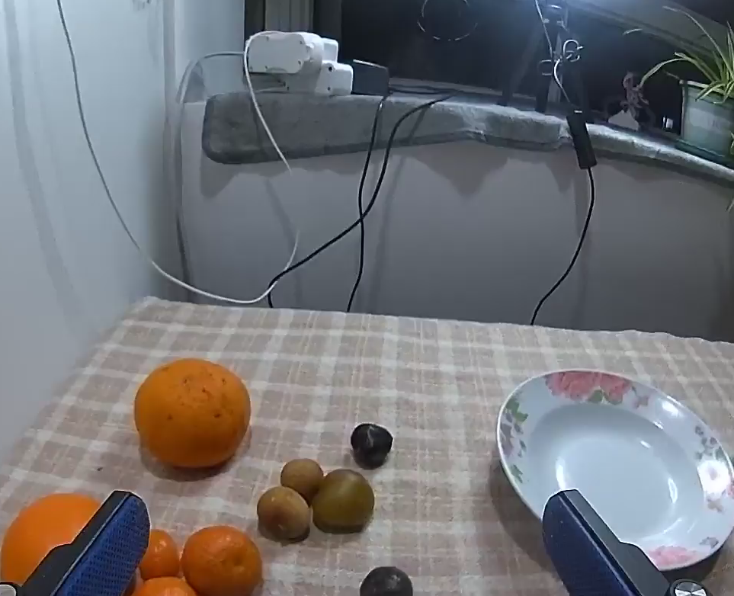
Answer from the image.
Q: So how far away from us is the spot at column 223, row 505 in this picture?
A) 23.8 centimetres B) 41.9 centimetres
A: A
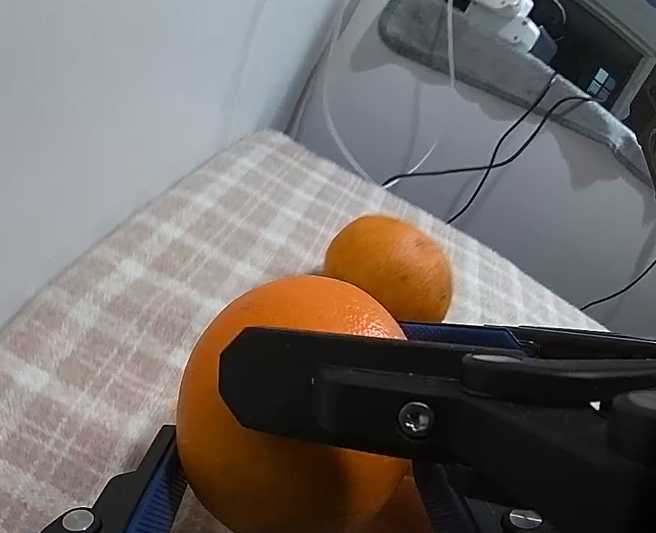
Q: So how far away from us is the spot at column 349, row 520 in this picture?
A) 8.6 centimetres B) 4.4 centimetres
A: A
